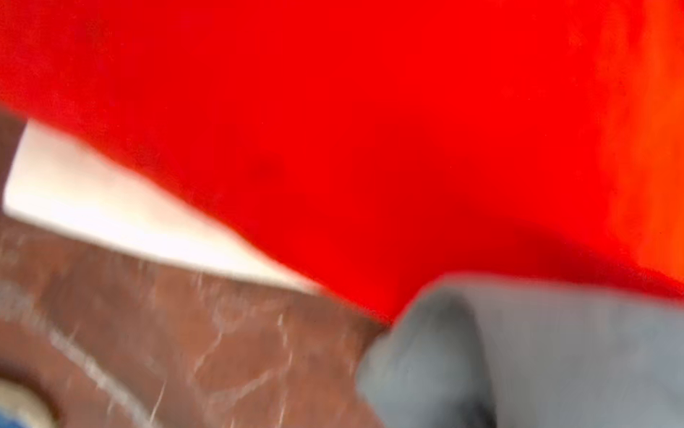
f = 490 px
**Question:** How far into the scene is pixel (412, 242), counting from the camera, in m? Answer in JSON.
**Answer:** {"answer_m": 0.136}

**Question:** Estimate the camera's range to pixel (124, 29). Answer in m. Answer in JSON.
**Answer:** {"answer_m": 0.142}

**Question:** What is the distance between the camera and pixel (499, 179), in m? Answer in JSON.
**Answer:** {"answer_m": 0.134}

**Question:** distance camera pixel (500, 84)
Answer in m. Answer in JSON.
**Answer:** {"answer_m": 0.135}

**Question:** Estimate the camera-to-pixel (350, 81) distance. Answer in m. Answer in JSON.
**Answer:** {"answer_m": 0.137}

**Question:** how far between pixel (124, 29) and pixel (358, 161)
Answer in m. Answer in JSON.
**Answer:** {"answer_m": 0.064}

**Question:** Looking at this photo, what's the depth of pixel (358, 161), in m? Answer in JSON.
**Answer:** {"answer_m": 0.136}

